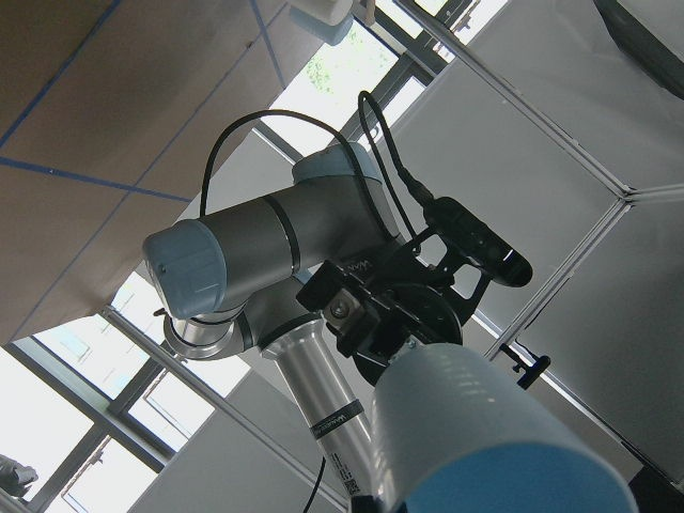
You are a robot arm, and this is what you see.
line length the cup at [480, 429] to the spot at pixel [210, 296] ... 31.7 cm
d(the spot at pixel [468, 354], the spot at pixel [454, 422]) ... 5.1 cm
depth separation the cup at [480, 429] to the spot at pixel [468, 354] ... 5.2 cm
